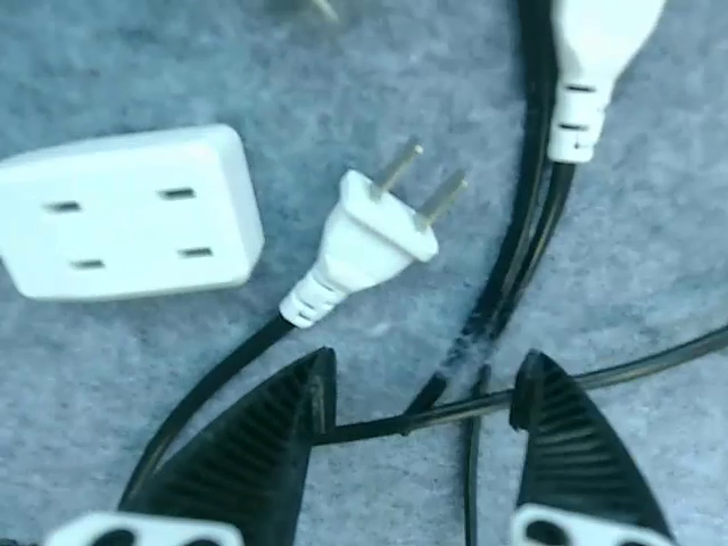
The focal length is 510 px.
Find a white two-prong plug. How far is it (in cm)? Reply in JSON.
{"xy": [371, 232], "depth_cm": 11.0}
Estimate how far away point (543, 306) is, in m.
0.13
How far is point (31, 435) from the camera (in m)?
0.15
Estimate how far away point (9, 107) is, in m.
0.11
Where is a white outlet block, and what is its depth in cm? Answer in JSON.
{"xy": [125, 211], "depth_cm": 9.8}
